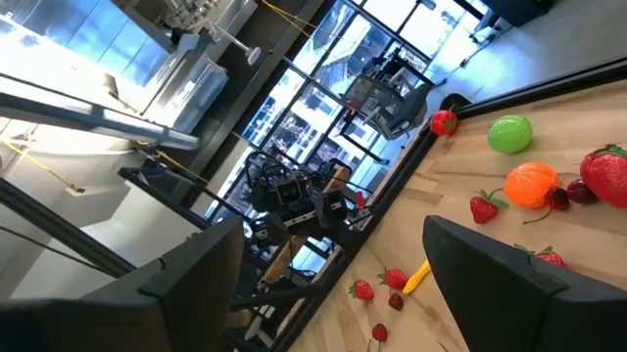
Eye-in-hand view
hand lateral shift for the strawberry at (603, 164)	right 23.2 cm
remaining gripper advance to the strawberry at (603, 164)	15.4 cm
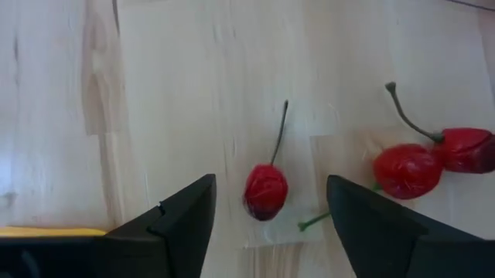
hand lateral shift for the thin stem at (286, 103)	right 0.8 cm
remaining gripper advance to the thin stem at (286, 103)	2.3 cm
